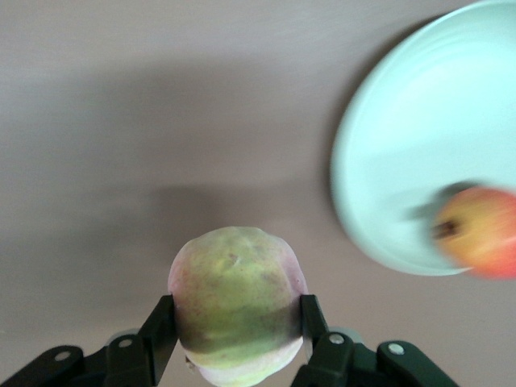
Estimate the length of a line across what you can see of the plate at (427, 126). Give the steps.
Physical span: about 21.0 cm
Opposite edges: (423, 28), (423, 274)
Span in the image = 274 - 28 = 246 px
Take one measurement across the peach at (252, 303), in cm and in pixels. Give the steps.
Physical span: about 6.3 cm
Opposite edges: (175, 319), (306, 292)
Span in the image = sqrt((306 - 175)^2 + (319 - 292)^2) = 134 px
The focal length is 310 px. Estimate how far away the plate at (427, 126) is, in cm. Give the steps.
Distance from the camera = focal length * physical span / span in the image = 310 * 21.0 / 246 = 26.5 cm
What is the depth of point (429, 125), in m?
0.259
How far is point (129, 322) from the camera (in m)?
0.333
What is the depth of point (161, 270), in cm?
30.9
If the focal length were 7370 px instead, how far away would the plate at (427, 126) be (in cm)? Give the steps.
Distance from the camera = focal length * physical span / span in the image = 7370 * 21.0 / 246 = 629.1 cm
